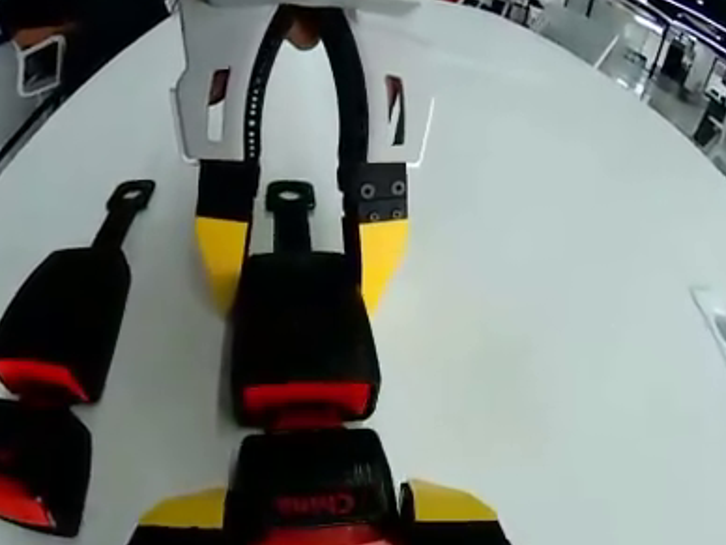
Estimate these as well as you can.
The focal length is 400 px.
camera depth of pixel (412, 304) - 19.3 centimetres
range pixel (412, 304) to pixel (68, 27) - 186.7 centimetres
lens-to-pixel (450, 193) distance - 26.9 centimetres
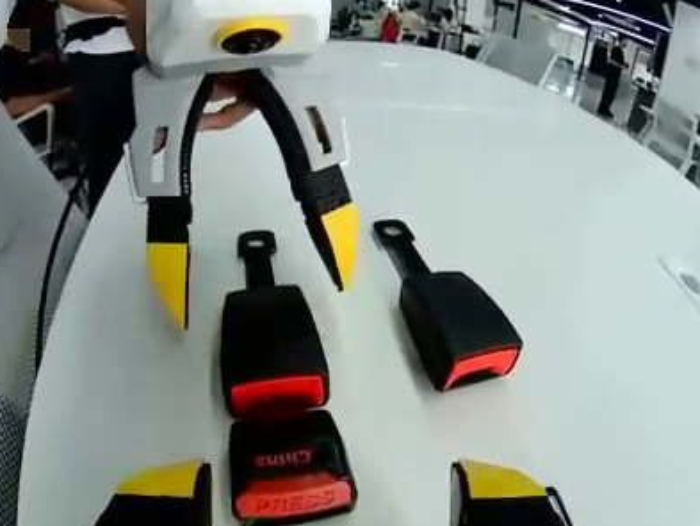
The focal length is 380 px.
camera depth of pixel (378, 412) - 18.2 centimetres
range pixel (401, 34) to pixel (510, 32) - 211.9 centimetres
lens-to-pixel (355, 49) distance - 120.0 centimetres
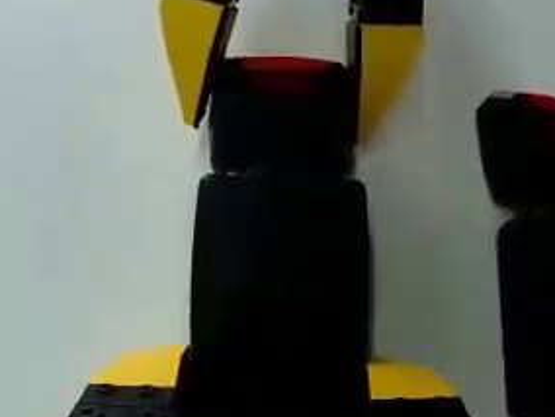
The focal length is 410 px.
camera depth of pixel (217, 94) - 13.6 centimetres
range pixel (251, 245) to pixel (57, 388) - 8.7 centimetres
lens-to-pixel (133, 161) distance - 15.1 centimetres
